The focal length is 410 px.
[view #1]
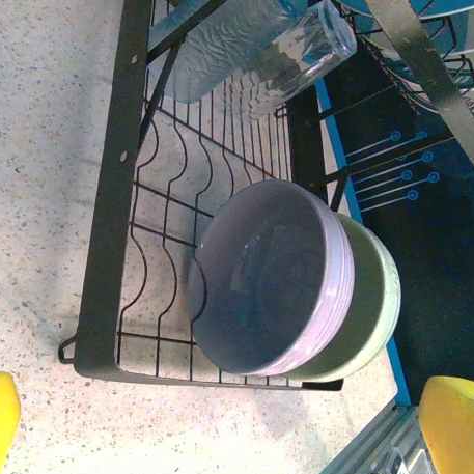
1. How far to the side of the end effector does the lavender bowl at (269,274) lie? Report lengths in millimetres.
Right: 45 millimetres.
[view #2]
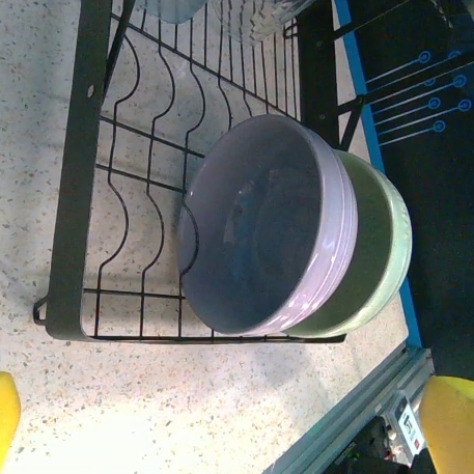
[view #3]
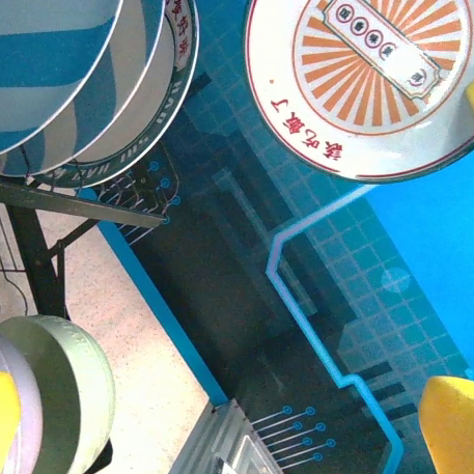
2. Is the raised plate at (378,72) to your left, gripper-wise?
No.
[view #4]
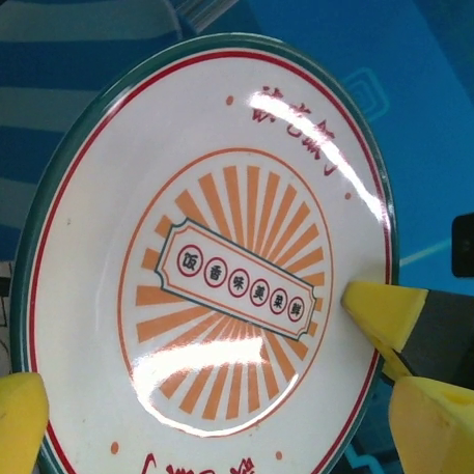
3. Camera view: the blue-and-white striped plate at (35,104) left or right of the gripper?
Left.
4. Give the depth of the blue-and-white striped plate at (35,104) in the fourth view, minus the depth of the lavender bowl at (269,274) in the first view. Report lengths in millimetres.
-97 millimetres.
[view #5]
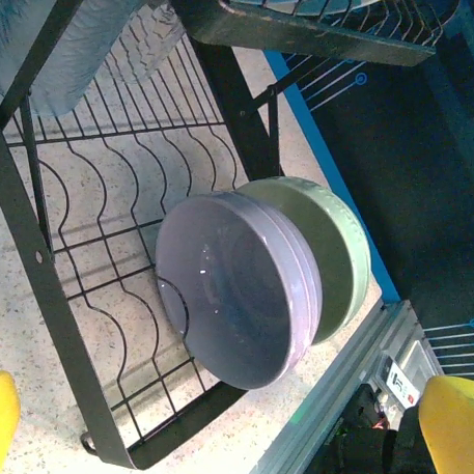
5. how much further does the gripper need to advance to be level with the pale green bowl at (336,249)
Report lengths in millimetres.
206 millimetres.
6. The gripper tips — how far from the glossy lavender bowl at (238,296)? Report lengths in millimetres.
268 millimetres.
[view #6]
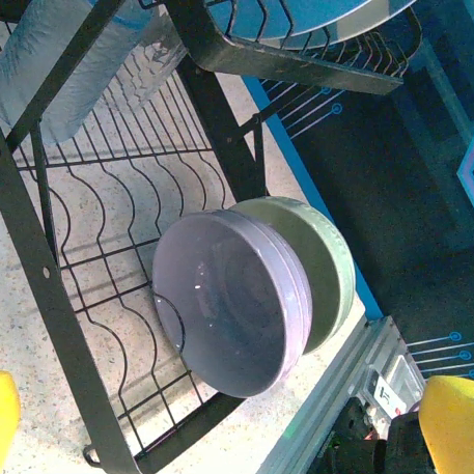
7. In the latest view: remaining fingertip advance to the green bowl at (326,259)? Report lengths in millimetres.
224 millimetres.
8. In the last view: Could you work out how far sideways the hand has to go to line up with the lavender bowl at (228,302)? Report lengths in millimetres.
Right: 10 millimetres.
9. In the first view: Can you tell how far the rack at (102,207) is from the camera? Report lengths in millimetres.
294 millimetres.
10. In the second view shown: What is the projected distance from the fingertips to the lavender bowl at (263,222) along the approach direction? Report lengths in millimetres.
229 millimetres.
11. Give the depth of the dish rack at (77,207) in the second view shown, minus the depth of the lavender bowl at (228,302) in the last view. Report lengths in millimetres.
-142 millimetres.
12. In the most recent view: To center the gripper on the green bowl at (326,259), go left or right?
Right.
